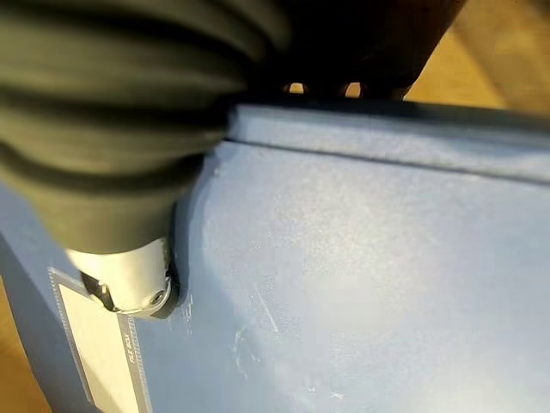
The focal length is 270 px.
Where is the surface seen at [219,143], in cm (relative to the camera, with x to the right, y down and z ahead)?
(-1.1, -1.9, 6.7)

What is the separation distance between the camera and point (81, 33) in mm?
43

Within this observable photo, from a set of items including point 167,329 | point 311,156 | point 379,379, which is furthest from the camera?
point 167,329

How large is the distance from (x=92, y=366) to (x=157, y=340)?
0.080 m

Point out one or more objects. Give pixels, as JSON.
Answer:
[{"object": "blue cover", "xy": [361, 285]}]

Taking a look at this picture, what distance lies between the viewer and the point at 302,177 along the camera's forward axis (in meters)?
0.064

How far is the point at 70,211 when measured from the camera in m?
0.069

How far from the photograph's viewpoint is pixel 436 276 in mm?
62

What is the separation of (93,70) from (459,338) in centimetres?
9.6

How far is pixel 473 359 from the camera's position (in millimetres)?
66

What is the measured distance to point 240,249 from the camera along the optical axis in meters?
0.081

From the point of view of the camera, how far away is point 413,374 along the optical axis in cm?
7.6

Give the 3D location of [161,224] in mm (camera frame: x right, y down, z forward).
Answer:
(-30, 1, 79)

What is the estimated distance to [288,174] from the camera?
0.065m

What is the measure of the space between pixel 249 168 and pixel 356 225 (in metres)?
0.030

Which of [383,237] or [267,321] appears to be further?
[267,321]

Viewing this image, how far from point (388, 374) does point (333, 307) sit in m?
0.027

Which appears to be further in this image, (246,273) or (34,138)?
(246,273)
